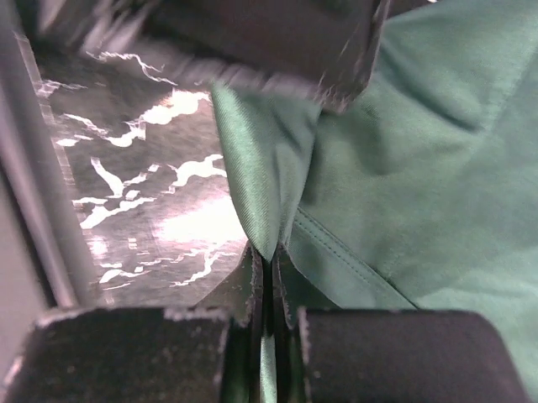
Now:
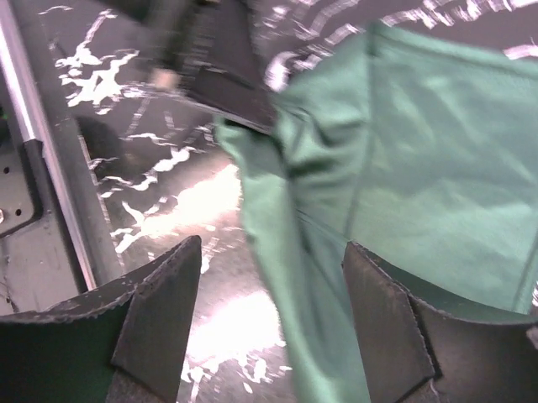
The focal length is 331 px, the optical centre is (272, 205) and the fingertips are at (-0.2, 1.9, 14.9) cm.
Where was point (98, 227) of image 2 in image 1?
[55, 178]
